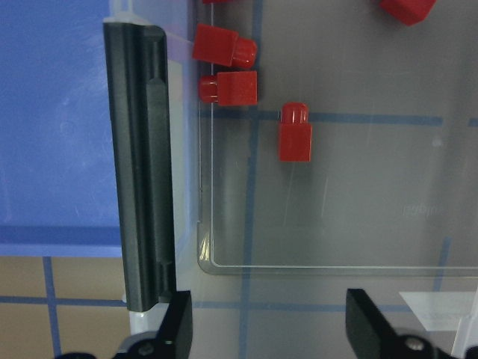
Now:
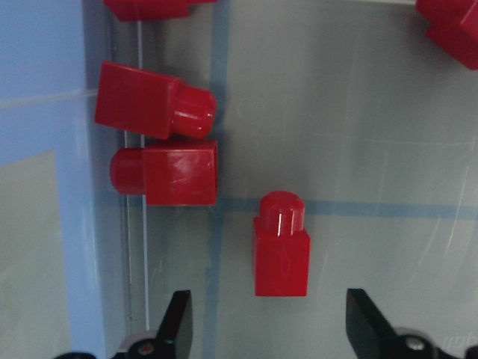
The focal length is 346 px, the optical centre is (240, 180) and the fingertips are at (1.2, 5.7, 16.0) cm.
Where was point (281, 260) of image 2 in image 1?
[295, 137]
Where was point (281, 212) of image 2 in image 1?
[295, 109]
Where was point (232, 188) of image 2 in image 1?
[264, 105]
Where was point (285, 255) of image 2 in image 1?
[297, 134]
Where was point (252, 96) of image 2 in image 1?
[276, 46]
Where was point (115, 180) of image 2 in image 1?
[200, 92]
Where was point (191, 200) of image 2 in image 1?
[243, 103]
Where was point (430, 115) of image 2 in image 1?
[383, 55]
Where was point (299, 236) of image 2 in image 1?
[304, 124]
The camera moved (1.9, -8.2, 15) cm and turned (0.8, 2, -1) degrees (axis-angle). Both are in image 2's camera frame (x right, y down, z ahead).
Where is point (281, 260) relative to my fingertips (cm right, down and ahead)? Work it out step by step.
In image 1: (295, 137)
Lens distortion: small
With the camera's turn undone = (295, 137) rotated by (-0.8, -2, 1) degrees = (283, 143)
Shift in y = 143 - 260 = -117 px
Pixels from centre = 143 - 180 = -37 px
Depth = (focal length · move down - pixels from centre · move ahead) / shift = (346 · (-8.2) - (-37) · 15) / (-117) = (-2837.2 - (-555)) / (-117) = -2282.2 / (-117) = 19.5 cm
Right of the camera = (x - centre x) · depth / focal length = (281 - 240) · 19.5 / 346 = 2.3 cm
Down from the camera = (y - centre y) · depth / focal length = (260 - 180) · 19.5 / 346 = 4.5 cm
From the fingertips = (right, down, depth) - fingertips = (2.3, 4.5, 19.5) - (1.2, 5.7, 16.0) = (1.1, -1.2, 3.5) cm
Between the fingers? no
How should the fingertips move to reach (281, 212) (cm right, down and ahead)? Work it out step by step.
In image 1: (295, 109)
Lens distortion: small
With the camera's turn undone = (295, 109) rotated by (-0.8, -2, 1) degrees = (284, 115)
Shift in y = 115 - 212 = -97 px
Pixels from centre = 115 - 180 = -65 px
Depth = (focal length · move down - pixels from centre · move ahead) / shift = (346 · (-8.2) - (-65) · 15) / (-97) = (-2837.2 - (-975)) / (-97) = -1862.2 / (-97) = 19.2 cm
Right of the camera = (x - centre x) · depth / focal length = (281 - 240) · 19.2 / 346 = 2.3 cm
Down from the camera = (y - centre y) · depth / focal length = (212 - 180) · 19.2 / 346 = 1.8 cm
From the fingertips = (right, down, depth) - fingertips = (2.3, 1.8, 19.2) - (1.2, 5.7, 16.0) = (1.1, -3.9, 3.2) cm
Between the fingers? no
